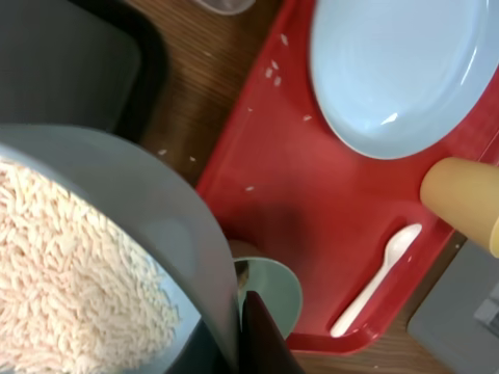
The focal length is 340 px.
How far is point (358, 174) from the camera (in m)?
0.301
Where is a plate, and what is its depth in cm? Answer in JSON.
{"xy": [406, 55], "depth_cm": 26.6}
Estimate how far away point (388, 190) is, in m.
0.323
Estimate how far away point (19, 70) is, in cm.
18.4
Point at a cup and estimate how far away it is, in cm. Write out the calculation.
Position in the image: (496, 202)
Edges: (478, 243), (495, 166)
Span in the image = sqrt((495 - 478)**2 + (243 - 166)**2) = 79 px
Physical span ~ 6.7 cm
Distance = focal length * physical span / span in the image = 340 * 6.7 / 79 = 28.8 cm
